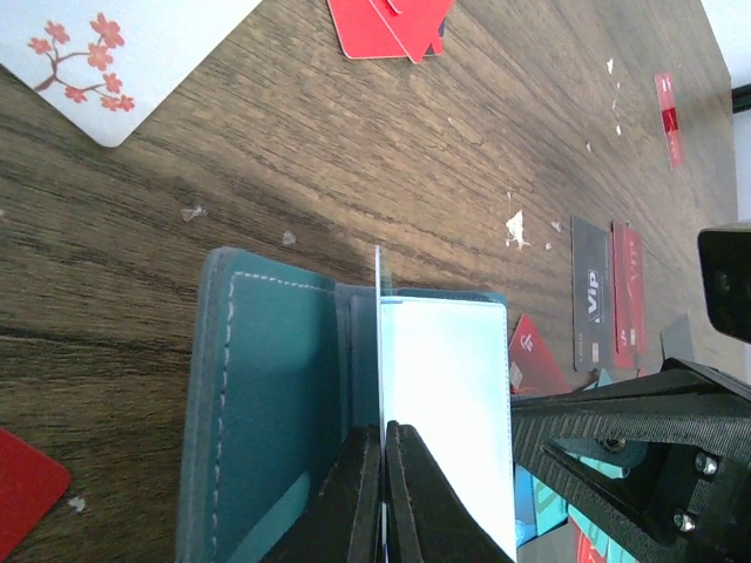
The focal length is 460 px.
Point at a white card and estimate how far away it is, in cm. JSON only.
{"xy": [106, 61], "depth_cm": 9.3}
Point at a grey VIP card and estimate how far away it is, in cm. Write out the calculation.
Location: (593, 249)
Edge pixels: (591, 224), (594, 367)
Size in pixels = √((594 − 591)² + (367 − 224)²) = 143 px
Actual size ≈ 8.4 cm
Depth = focal length × actual size ÷ size in pixels = 460 × 8.4 ÷ 143 = 27.0 cm
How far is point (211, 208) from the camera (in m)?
0.108
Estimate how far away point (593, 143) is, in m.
0.285
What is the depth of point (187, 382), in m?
0.101
